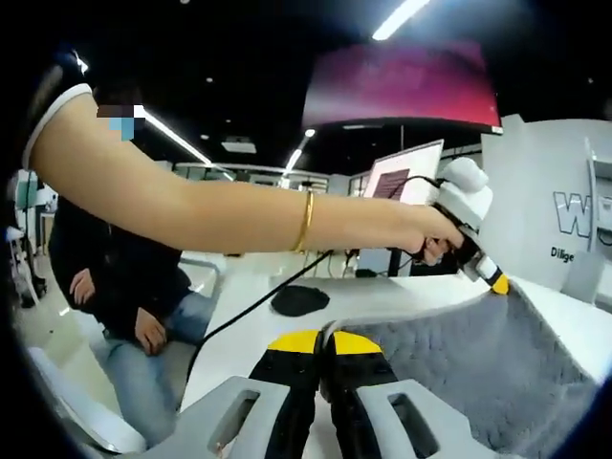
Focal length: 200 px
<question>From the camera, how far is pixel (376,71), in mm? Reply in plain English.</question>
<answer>Looks like 458 mm.</answer>
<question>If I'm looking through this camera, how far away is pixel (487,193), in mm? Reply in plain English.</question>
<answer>The depth is 184 mm.</answer>
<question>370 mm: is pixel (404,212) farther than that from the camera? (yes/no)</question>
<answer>No</answer>
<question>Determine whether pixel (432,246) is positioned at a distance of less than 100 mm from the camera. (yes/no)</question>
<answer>No</answer>
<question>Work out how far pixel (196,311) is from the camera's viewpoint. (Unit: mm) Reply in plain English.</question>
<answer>Looks like 470 mm.</answer>
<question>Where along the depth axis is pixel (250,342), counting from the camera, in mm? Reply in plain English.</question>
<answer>Close to 219 mm.</answer>
